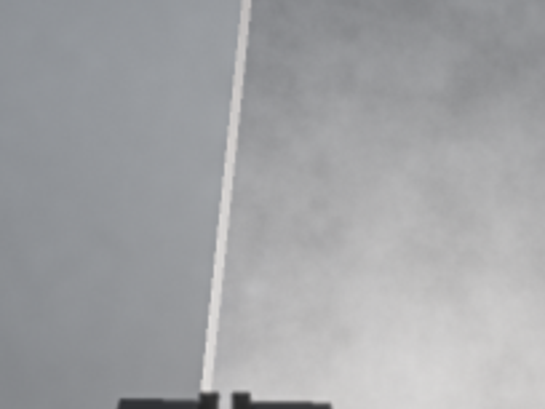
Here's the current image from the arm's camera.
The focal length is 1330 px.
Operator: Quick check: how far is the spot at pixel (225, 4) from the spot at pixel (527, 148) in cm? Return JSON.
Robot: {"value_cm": 86.7}
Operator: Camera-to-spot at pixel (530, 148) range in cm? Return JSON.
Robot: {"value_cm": 110.5}
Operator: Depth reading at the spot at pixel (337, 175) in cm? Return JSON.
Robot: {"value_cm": 107.8}
